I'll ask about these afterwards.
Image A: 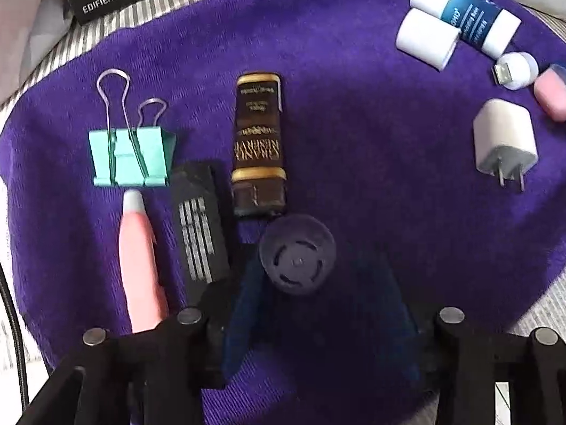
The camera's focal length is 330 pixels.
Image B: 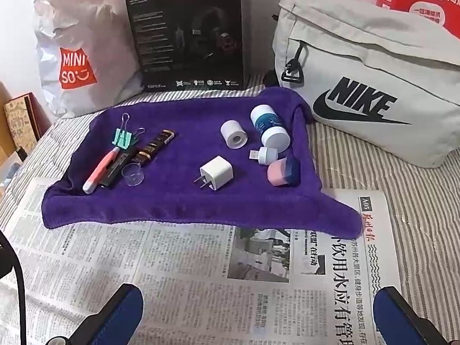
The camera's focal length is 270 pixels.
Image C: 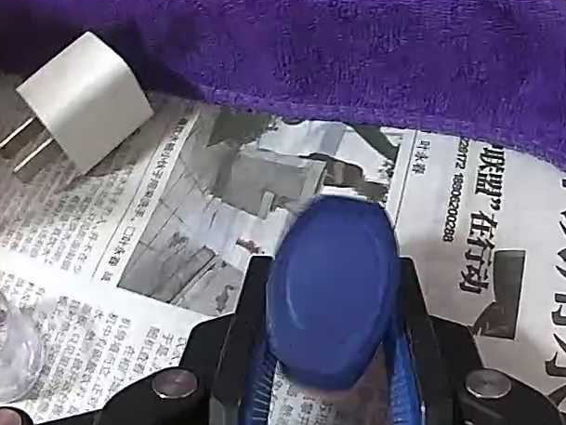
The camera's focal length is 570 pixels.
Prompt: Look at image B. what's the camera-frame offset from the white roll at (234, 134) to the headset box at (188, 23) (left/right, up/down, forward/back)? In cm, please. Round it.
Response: left 9, up 22, forward 2

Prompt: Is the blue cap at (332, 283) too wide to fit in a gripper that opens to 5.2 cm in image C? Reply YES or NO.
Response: NO

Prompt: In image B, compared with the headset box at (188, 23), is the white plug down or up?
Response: down

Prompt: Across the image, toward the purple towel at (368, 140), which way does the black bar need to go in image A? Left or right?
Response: right

